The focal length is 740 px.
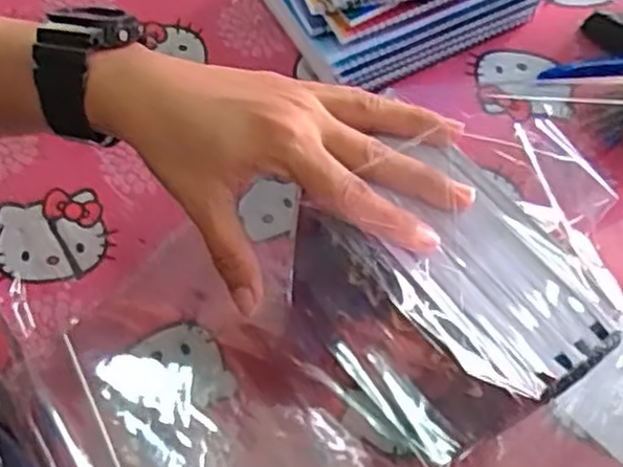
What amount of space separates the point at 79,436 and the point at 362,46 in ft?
1.120

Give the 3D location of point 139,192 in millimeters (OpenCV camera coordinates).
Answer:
(-129, -31, 552)

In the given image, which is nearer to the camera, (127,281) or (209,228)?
(209,228)

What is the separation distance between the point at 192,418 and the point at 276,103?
251 millimetres

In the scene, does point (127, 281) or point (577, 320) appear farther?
point (127, 281)

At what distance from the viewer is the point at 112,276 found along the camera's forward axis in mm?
524

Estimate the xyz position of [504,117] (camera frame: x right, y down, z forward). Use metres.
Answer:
(0.158, -0.095, 0.605)

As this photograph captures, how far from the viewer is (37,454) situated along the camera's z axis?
1.534 feet

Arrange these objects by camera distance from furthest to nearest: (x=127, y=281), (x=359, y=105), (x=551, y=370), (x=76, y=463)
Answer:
(x=127, y=281) > (x=76, y=463) > (x=359, y=105) > (x=551, y=370)

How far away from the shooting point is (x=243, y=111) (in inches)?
12.45

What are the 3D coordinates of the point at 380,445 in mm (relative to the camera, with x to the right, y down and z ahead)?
(45, 140, 484)

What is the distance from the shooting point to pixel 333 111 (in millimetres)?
341

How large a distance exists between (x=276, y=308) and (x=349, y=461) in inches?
4.45

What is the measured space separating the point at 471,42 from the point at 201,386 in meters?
0.357

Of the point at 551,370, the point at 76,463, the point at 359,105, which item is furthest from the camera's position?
the point at 76,463

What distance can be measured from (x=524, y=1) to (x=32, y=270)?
0.442 metres

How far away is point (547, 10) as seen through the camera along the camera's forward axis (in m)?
0.654

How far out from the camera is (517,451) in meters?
0.484

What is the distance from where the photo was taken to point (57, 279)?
0.519 m

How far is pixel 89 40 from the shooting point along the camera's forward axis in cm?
31.4

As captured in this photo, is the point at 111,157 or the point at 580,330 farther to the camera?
the point at 111,157

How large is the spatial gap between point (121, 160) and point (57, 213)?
6.2 centimetres

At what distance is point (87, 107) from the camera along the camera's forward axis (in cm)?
32.4
